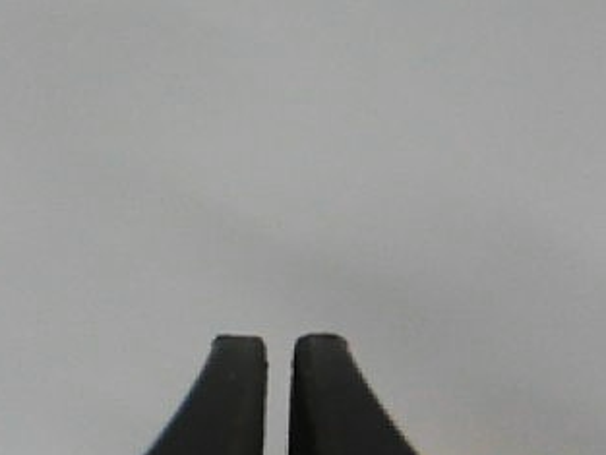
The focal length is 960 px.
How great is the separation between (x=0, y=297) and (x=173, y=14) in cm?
8.9

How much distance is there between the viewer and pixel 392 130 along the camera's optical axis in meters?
0.20

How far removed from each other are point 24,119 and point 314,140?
0.07 m

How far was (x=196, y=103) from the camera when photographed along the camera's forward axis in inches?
8.14

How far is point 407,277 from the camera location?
0.740 ft

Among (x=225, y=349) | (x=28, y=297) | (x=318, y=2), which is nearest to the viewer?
(x=225, y=349)

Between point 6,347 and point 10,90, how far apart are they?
0.07m

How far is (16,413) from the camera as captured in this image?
25.8 cm

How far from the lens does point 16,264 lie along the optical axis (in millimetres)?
234

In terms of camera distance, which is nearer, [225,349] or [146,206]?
[225,349]

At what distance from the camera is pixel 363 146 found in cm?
20.8

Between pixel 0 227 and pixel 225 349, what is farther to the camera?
pixel 0 227

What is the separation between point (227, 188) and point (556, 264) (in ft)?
0.25

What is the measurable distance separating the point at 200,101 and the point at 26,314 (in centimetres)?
7.7

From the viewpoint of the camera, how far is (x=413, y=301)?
0.23 meters

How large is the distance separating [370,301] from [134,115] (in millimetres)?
71

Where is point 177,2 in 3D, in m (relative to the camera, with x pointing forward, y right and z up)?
(0.196, -0.026, 0.047)

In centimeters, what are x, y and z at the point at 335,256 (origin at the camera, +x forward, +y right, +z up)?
(22.4, 0.8, -0.7)

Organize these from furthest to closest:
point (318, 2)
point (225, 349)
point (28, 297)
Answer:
point (28, 297)
point (318, 2)
point (225, 349)

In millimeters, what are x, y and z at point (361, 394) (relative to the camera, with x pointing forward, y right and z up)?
(103, 6, -17)

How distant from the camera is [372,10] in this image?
0.634 ft

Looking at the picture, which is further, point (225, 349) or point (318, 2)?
point (318, 2)

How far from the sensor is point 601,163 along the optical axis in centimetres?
20.5
